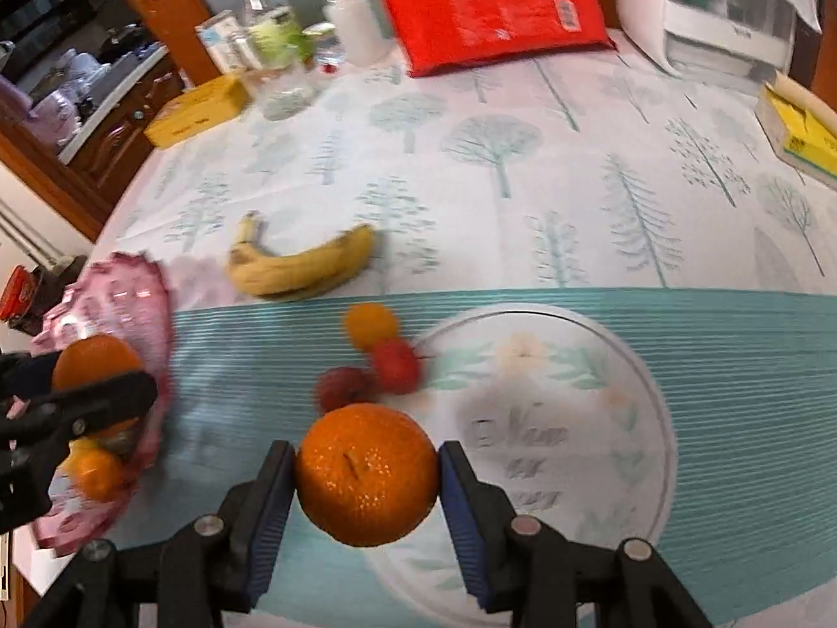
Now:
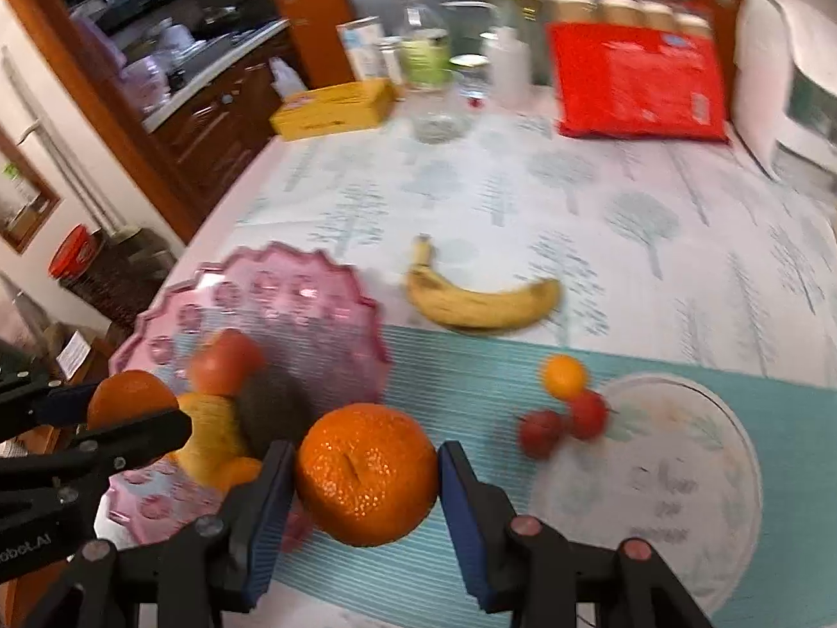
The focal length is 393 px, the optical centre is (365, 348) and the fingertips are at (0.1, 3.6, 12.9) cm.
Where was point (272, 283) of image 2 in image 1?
[120, 290]
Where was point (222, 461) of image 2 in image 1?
[79, 455]
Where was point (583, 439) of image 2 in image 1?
[398, 393]
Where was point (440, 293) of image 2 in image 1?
[249, 266]
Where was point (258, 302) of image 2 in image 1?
[115, 309]
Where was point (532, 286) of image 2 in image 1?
[339, 237]
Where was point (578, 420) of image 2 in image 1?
[385, 373]
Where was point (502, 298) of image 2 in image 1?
[303, 258]
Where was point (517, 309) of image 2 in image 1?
[320, 264]
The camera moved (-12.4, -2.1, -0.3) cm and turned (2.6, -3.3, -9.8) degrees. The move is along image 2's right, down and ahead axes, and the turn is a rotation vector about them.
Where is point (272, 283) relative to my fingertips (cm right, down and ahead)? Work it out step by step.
In image 1: (120, 290)
Lens distortion: too large to triangulate
Depth by eye ≈ 34.7 cm
Right of the camera ≈ -8.5 cm
Down from the camera ≈ -5.9 cm
Offset = (right, down, depth) − fingertips = (-8.5, -5.9, 34.7) − (0.1, 3.6, 12.9) = (-8.6, -9.5, 21.8) cm
Would closing now pinch that exact spot? no
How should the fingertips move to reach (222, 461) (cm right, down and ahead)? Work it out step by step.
In image 1: (79, 455)
Lens distortion: too large to triangulate
Depth by eye ≈ 25.8 cm
Right of the camera ≈ -10.2 cm
Down from the camera ≈ 8.0 cm
Offset = (right, down, depth) − fingertips = (-10.2, 8.0, 25.8) − (0.1, 3.6, 12.9) = (-10.3, 4.4, 12.9) cm
Would closing now pinch that exact spot? no
